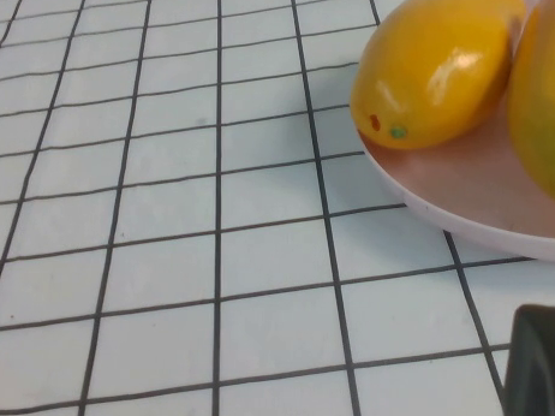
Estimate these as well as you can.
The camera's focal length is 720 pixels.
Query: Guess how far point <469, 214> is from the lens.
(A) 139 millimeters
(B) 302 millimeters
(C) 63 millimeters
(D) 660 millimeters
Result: B
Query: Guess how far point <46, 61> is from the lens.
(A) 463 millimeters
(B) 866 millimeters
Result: A
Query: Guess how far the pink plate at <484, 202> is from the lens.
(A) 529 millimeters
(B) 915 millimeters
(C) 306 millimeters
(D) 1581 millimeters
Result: C
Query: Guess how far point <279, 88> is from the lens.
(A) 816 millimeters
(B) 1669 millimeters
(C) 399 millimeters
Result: C
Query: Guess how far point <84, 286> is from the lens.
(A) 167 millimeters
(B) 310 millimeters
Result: B
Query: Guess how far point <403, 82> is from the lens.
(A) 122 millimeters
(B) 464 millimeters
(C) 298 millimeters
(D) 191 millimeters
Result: C
